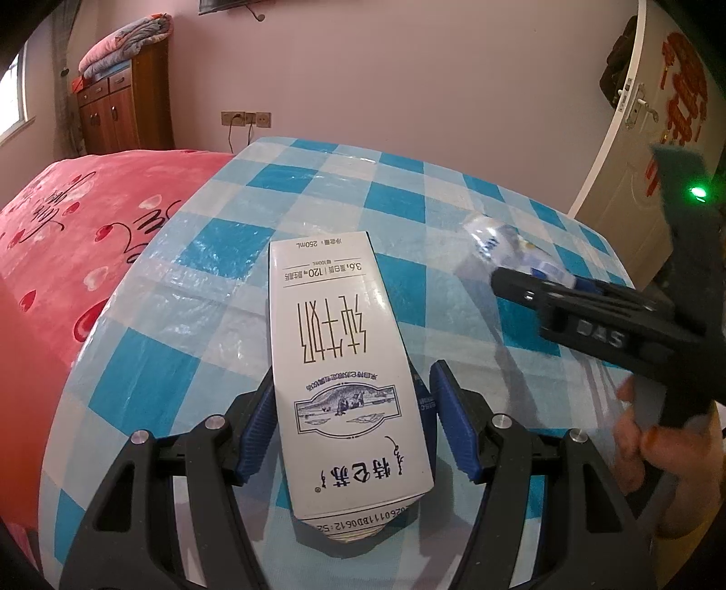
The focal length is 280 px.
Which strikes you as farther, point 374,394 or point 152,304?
point 152,304

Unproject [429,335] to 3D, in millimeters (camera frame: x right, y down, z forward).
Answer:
(41, 22, 159)

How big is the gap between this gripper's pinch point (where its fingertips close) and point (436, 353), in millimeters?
49

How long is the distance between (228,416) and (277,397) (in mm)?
22

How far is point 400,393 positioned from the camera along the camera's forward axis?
0.099m

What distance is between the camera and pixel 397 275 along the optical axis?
0.613ft

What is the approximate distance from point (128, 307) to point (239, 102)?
62.57 inches

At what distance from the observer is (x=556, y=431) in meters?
0.125

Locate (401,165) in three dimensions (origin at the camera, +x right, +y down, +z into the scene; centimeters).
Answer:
(5.3, -16.3, 31.7)

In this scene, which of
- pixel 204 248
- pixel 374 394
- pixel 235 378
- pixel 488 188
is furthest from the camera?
pixel 488 188

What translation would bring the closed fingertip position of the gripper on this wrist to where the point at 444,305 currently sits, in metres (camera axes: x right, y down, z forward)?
(0.056, -0.029, 0.046)

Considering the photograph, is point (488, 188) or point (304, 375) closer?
point (304, 375)

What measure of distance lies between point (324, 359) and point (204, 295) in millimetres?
93

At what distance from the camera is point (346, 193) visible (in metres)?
0.246

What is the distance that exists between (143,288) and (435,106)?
1.314 metres

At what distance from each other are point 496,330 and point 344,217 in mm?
144

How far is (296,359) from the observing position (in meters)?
0.106

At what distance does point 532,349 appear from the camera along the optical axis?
6.48 inches

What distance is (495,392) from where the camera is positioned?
0.140 meters

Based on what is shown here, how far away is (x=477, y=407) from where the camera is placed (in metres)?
0.083

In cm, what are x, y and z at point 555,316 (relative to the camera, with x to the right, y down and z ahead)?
(8.3, 0.8, 9.6)

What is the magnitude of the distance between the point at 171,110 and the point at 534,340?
2.133 m

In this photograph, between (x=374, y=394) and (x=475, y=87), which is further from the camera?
(x=475, y=87)

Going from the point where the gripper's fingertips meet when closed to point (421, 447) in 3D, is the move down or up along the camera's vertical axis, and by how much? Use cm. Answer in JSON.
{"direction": "down", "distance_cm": 1.9}

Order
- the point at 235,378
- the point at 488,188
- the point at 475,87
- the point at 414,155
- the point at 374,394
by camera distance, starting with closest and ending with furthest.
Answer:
the point at 374,394 < the point at 235,378 < the point at 488,188 < the point at 475,87 < the point at 414,155

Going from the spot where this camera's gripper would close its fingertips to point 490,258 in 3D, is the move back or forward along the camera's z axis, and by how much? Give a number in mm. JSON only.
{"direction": "forward", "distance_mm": 37}

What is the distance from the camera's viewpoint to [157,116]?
1.133m
